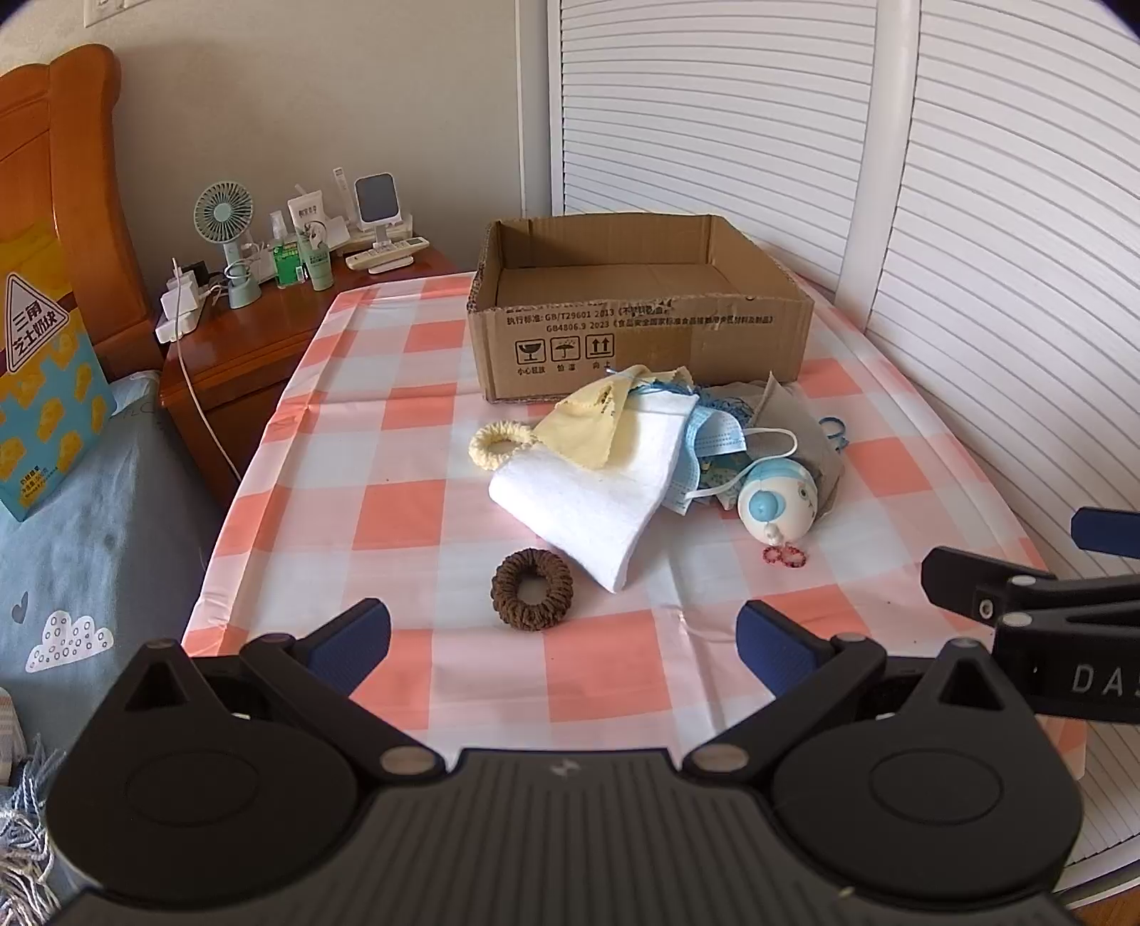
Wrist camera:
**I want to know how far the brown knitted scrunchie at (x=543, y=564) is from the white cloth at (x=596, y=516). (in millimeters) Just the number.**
36

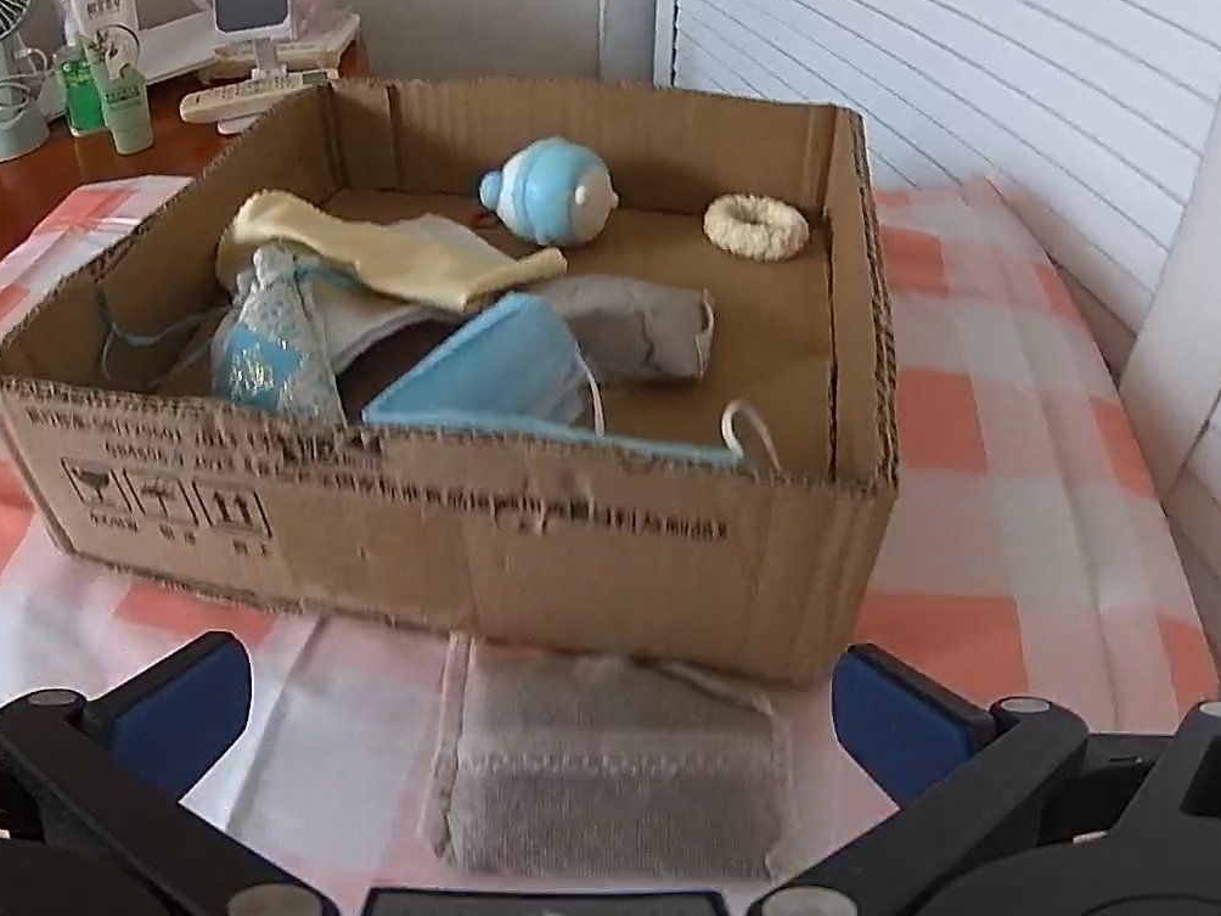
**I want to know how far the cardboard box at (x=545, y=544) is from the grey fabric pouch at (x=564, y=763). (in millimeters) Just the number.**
52

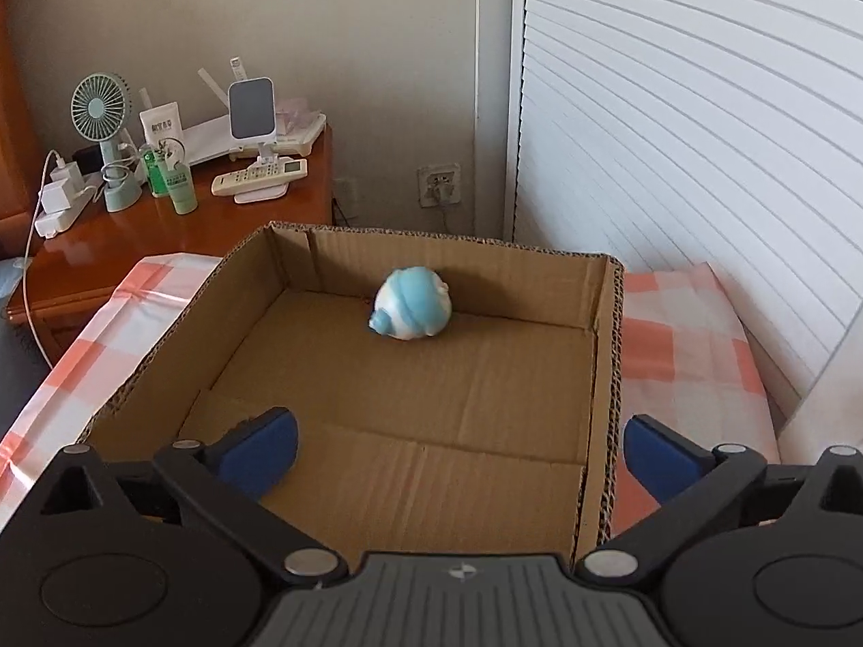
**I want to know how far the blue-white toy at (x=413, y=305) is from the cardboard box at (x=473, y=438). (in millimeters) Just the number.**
85

